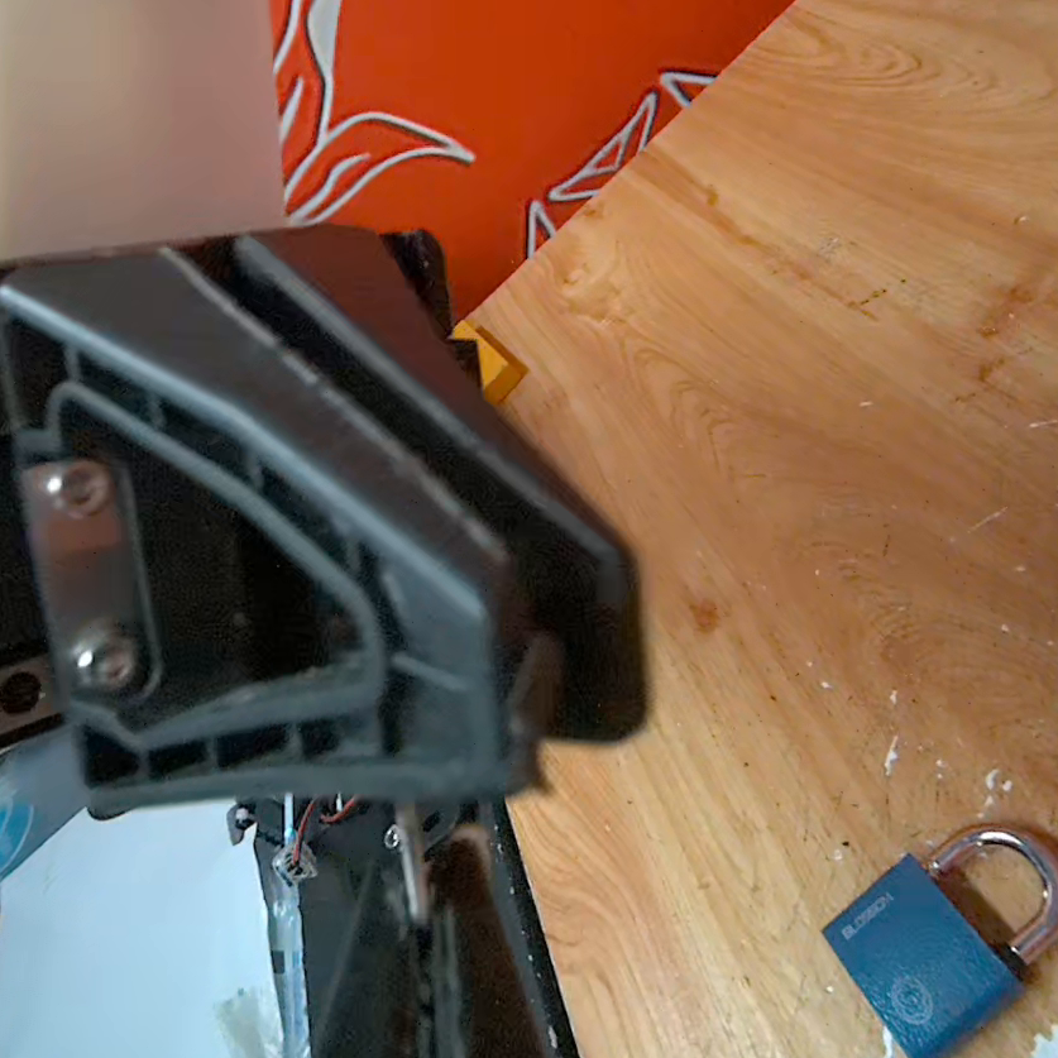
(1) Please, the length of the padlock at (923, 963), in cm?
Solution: Roughly 6.6 centimeters
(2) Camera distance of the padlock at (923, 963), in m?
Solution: Roughly 0.231 meters
